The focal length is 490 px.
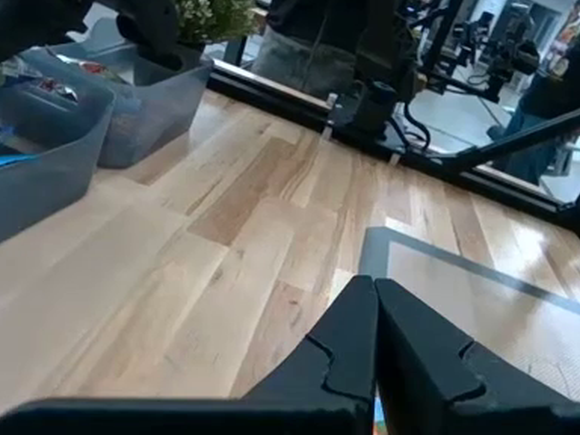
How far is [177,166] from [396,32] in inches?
13.75

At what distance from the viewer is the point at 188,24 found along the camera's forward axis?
0.56 meters

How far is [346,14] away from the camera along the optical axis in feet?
3.25

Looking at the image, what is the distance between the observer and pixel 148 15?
0.911ft

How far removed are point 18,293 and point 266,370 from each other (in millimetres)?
152

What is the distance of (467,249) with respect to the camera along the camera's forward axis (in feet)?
1.78

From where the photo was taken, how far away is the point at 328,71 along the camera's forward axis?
1.04m

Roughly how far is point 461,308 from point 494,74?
1588 mm

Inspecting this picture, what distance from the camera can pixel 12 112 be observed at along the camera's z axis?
440mm

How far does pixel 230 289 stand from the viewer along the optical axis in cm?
36.1

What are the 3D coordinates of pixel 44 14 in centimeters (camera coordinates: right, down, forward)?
(-13.8, -11.5, 28.8)

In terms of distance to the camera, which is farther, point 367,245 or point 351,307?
point 367,245

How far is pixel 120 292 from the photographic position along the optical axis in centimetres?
32.6

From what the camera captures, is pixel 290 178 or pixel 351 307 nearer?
pixel 351 307

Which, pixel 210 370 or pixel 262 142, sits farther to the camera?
pixel 262 142

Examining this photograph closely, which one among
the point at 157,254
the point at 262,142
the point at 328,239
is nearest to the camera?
the point at 157,254

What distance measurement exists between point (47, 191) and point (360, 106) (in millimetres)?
475

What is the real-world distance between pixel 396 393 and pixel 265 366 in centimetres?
23.9

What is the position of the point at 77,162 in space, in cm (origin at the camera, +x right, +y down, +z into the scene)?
(-15.4, -4.0, 37.3)

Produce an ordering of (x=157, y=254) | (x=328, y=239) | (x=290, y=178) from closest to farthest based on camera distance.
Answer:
(x=157, y=254) → (x=328, y=239) → (x=290, y=178)

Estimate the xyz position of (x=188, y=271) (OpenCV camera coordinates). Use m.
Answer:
(-0.073, 0.039, 0.365)

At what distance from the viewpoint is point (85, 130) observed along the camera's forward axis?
423mm

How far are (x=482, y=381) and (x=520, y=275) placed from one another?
532 millimetres
